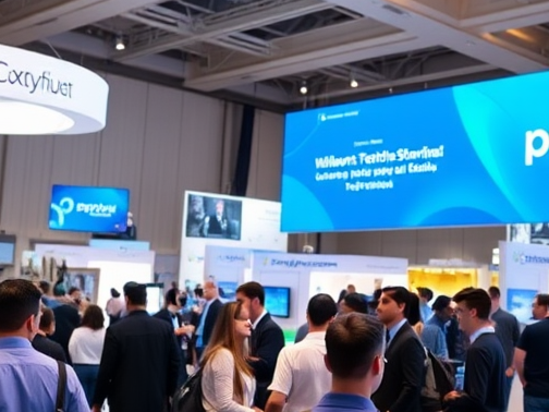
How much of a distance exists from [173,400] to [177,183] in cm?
1490

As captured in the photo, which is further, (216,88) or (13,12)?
(216,88)

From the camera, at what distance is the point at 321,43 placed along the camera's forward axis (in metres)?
16.0

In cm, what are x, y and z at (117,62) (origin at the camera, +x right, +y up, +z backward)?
(-292, 267, -1810)

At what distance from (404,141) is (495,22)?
3669 millimetres

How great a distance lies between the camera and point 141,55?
57.7 feet

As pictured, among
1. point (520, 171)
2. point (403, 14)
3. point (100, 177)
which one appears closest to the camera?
point (520, 171)

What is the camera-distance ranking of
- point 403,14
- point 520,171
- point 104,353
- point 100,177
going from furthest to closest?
point 100,177 → point 403,14 → point 520,171 → point 104,353

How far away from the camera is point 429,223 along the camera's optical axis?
10.1 metres

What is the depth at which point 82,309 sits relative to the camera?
1076cm

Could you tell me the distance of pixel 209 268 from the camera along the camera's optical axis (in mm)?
14119

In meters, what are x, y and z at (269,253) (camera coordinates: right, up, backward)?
(-0.06, -0.68, -13.72)

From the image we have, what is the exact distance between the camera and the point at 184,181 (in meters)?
19.8

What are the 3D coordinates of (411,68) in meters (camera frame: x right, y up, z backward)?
(2.65, 2.67, -18.32)

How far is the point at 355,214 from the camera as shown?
35.9 feet

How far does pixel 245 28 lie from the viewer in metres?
15.2

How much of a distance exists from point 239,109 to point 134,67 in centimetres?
290

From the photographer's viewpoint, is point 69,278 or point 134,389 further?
point 69,278

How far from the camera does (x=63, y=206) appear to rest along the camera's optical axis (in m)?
17.8

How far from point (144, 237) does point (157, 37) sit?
14.5 feet

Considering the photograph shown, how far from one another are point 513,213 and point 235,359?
5657 millimetres

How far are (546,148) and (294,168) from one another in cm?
347

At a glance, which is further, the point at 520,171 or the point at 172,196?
the point at 172,196
